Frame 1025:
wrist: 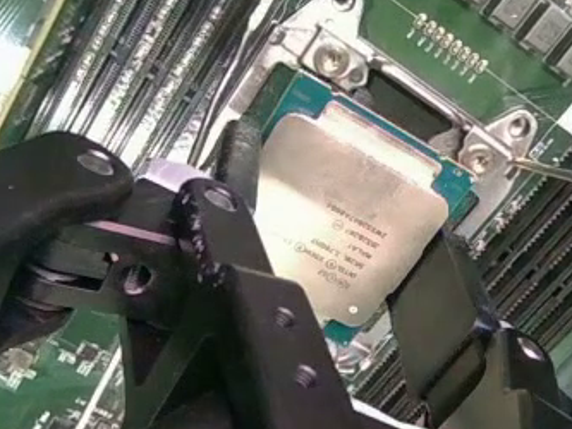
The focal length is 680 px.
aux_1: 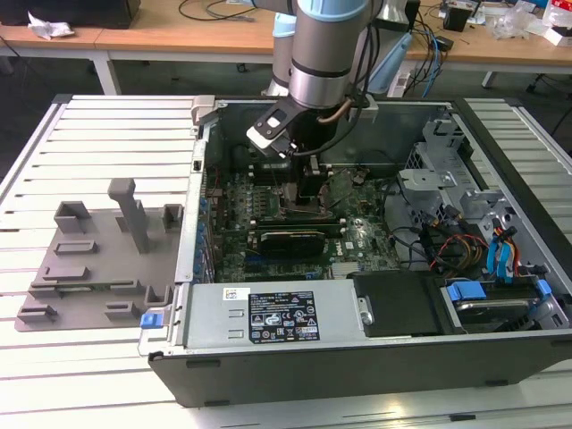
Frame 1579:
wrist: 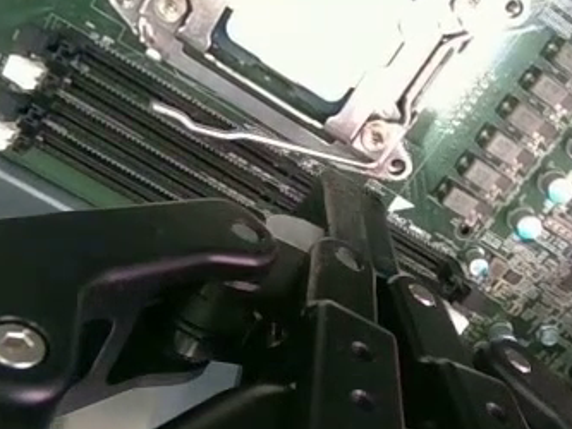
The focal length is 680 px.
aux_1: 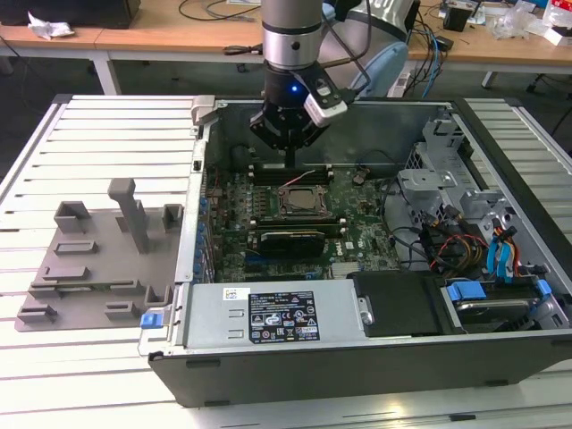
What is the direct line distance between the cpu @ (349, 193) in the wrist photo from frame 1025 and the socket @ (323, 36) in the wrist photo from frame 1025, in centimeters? 4.6 centimetres
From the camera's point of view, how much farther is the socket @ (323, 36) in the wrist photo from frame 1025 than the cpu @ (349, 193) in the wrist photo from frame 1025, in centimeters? 2.5 centimetres
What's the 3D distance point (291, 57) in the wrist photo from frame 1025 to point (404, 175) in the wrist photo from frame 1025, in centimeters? 4.8 centimetres
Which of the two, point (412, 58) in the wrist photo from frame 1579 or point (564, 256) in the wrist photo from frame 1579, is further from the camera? Point (564, 256) in the wrist photo from frame 1579
